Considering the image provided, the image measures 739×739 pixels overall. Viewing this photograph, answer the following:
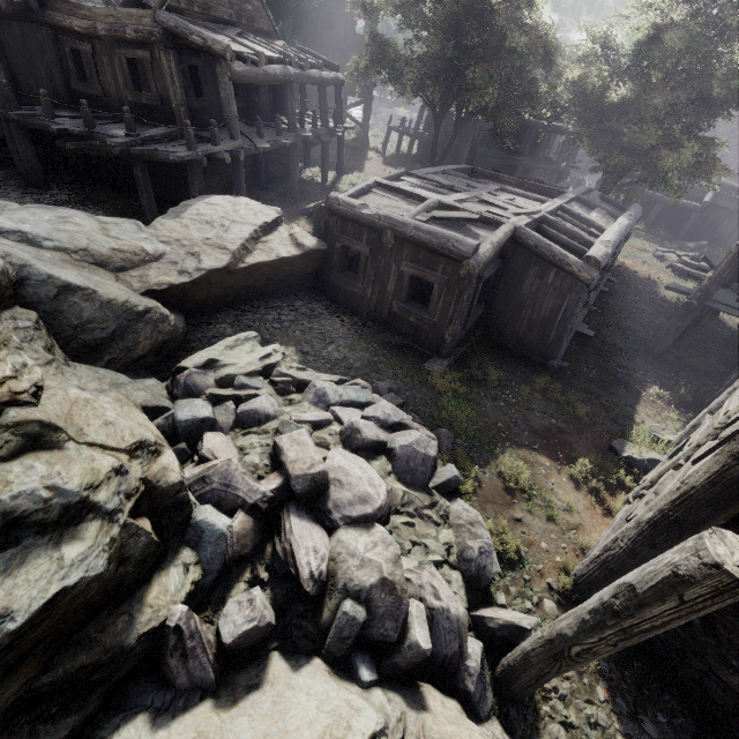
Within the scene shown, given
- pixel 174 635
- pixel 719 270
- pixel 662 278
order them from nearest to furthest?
pixel 174 635
pixel 719 270
pixel 662 278

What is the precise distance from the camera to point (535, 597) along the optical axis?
5.59 m

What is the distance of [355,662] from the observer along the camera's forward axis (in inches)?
157

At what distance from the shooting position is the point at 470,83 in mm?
20656

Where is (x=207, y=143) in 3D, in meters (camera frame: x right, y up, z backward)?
(-5.57, 7.75, -12.69)

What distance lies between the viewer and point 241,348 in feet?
26.7

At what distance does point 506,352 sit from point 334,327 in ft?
16.7

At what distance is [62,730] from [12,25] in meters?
20.5

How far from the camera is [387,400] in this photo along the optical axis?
8.16 metres

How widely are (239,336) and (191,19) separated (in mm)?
12524

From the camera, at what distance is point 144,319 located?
6984 millimetres

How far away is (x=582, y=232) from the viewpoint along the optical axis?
11.9m

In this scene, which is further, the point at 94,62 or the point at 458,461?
the point at 94,62

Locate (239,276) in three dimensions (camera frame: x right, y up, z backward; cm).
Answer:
(-328, 235, -933)

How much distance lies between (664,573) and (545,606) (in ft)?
10.8

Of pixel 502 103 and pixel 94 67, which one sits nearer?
pixel 94 67

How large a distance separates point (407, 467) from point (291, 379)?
2.90 meters

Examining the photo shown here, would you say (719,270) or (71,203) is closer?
(719,270)

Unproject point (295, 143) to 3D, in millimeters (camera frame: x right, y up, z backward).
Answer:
(-3382, 10252, -16781)

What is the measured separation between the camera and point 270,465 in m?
5.43

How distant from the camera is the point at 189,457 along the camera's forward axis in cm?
573

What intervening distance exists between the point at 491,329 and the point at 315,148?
24573mm

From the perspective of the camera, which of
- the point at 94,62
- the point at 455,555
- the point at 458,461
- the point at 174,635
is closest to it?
the point at 174,635
